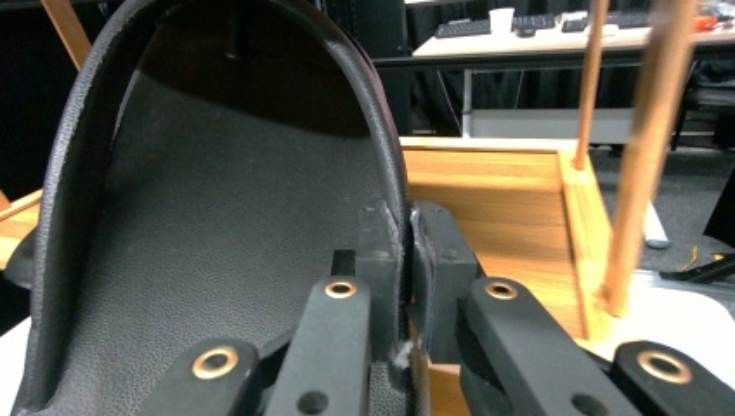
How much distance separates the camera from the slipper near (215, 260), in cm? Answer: 15.2 cm
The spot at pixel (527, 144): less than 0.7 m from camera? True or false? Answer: true
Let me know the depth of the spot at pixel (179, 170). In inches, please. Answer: 6.7 in
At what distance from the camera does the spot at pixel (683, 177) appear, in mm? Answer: 1696 mm
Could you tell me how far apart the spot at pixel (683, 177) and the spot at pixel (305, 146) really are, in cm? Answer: 211.8 cm
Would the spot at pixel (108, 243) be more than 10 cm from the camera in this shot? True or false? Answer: true
